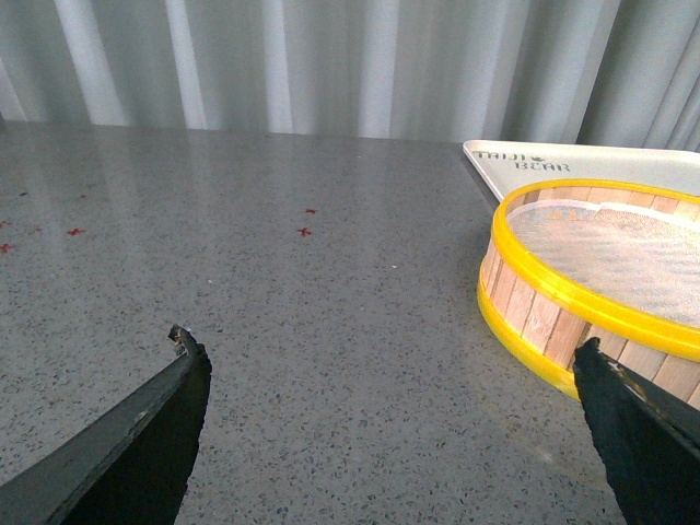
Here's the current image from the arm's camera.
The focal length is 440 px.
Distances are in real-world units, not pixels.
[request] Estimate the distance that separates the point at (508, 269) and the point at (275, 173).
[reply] 14.0 in.
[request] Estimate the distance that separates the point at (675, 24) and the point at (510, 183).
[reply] 13.2 in.
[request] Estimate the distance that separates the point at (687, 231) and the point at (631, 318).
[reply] 8.5 in.
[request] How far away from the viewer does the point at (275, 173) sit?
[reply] 21.5 in.
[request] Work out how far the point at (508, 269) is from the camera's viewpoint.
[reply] 10.7 in.
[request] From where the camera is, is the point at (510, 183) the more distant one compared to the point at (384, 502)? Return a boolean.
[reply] True
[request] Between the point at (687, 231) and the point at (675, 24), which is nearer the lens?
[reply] The point at (687, 231).
